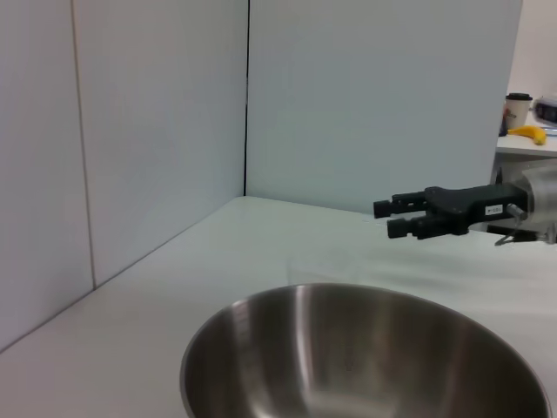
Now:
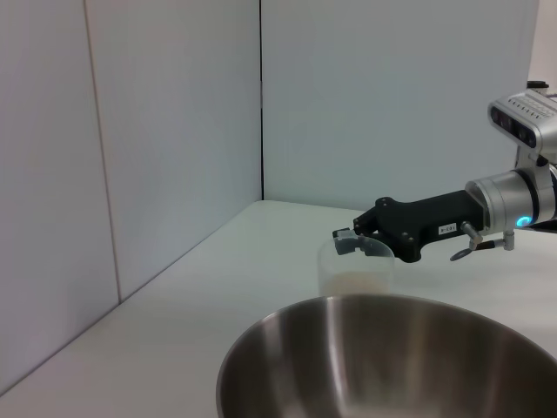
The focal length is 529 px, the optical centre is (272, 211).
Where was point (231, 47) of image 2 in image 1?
[217, 42]
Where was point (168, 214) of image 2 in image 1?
[147, 204]
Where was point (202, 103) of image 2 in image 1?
[186, 95]
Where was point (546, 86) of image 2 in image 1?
[530, 99]
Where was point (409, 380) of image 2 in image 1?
[373, 370]
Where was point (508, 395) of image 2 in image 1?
[467, 385]
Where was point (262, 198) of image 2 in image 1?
[244, 194]
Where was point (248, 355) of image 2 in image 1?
[215, 338]
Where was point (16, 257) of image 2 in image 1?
out of view
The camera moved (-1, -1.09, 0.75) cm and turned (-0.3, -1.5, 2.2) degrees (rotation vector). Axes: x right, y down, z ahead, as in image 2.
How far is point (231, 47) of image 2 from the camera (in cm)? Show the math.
In image 1: (217, 42)
Lens distortion: small
Corrected for the turn = (217, 42) rotated by (0.3, 1.5, -2.2) degrees = (224, 41)
Shift in x = 224 - 231 = -7 px, too small to triangulate
Depth ≈ 76.7 cm
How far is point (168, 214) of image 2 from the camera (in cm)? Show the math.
In image 1: (147, 204)
Lens distortion: small
Corrected for the turn = (147, 204) rotated by (0.3, 1.5, -2.2) degrees = (161, 206)
Shift in y = 206 - 214 = -8 px, too small to triangulate
Depth ≈ 66.4 cm
